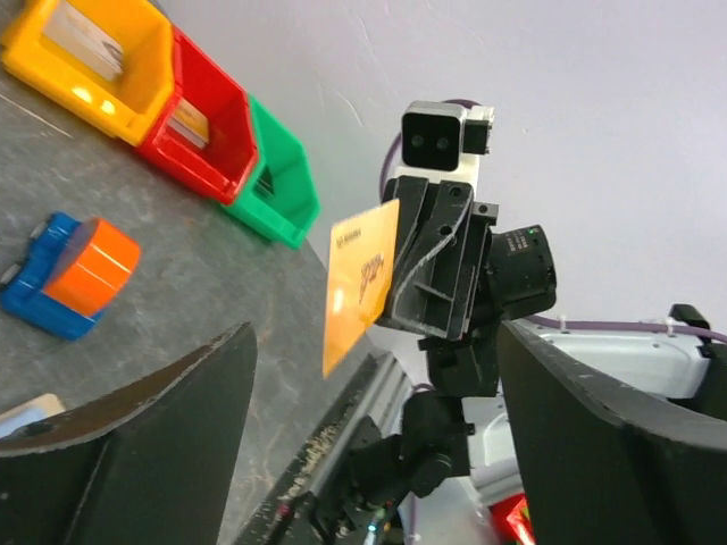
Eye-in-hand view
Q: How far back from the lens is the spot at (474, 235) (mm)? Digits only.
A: 320
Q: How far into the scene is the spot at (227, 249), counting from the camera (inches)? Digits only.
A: 22.7
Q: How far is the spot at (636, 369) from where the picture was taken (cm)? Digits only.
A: 42.1
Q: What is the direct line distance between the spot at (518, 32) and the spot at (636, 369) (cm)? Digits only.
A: 50.0
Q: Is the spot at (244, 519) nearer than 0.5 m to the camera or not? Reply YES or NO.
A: YES
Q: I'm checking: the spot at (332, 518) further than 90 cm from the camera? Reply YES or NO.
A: NO
